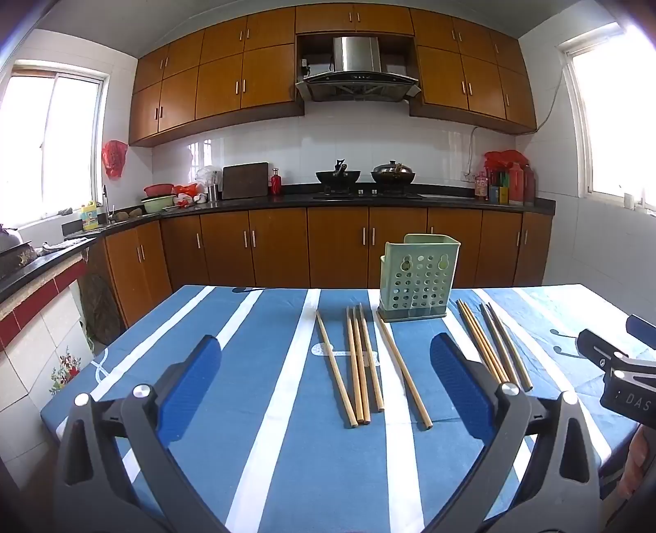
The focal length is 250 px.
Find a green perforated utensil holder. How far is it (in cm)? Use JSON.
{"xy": [416, 283], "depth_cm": 40.8}
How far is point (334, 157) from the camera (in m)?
1.918
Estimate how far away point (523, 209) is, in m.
1.389
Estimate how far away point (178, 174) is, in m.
2.030
